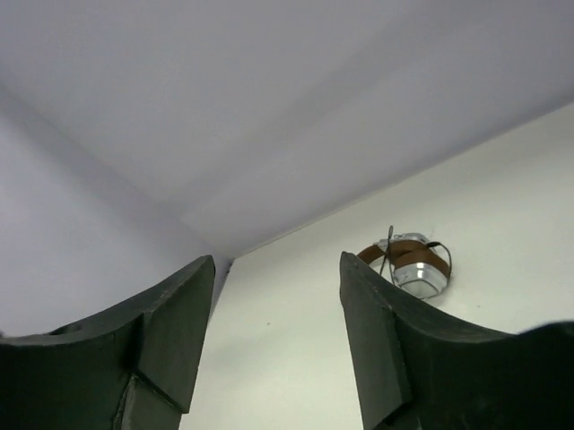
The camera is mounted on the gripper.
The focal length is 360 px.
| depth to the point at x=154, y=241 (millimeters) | 1009 |
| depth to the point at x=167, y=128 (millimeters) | 857 |
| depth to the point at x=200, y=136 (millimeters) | 851 |
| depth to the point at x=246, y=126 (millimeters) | 800 |
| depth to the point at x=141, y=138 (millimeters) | 899 |
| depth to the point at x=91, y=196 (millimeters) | 921 |
